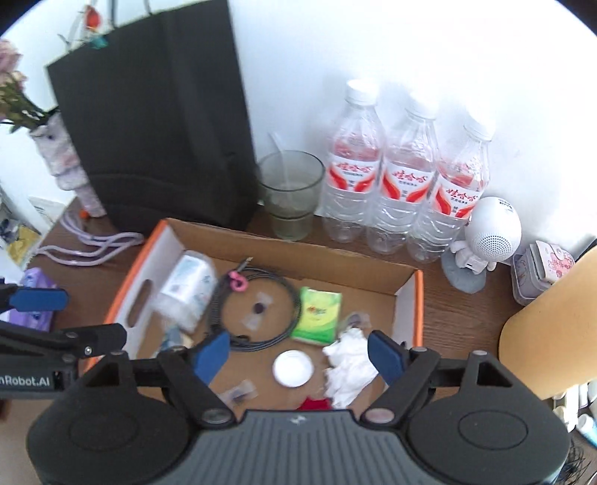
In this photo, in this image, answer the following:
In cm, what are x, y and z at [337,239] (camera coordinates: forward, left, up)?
(40.1, -5.5, 4.3)

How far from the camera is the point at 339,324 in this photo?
326 mm

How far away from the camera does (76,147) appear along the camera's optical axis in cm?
28.1

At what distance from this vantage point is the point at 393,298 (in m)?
0.35

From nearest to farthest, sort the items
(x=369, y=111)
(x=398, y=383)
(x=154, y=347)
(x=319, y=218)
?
(x=398, y=383) < (x=369, y=111) < (x=154, y=347) < (x=319, y=218)

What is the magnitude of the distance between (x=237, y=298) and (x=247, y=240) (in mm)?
78

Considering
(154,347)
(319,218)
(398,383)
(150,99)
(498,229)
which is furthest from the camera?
(319,218)

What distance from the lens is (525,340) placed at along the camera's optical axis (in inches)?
9.95

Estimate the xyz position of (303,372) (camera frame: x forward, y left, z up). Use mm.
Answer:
(292, -4, -114)

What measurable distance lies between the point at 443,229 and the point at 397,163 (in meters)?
0.11

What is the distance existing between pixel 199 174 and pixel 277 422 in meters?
0.27

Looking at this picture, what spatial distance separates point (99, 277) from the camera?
377 mm

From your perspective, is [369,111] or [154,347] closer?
[369,111]

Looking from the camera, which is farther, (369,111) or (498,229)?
(498,229)

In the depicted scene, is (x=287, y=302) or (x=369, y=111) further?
(x=287, y=302)

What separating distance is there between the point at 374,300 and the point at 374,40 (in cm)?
31.0

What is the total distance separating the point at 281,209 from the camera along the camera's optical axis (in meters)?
0.34

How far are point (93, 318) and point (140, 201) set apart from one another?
196mm

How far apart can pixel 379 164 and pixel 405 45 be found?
140mm

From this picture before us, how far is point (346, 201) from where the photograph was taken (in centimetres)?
32.8

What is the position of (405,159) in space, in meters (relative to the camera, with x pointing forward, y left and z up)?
(0.261, -0.111, 0.115)

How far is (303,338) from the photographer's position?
307 mm

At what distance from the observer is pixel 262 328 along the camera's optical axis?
0.33 m
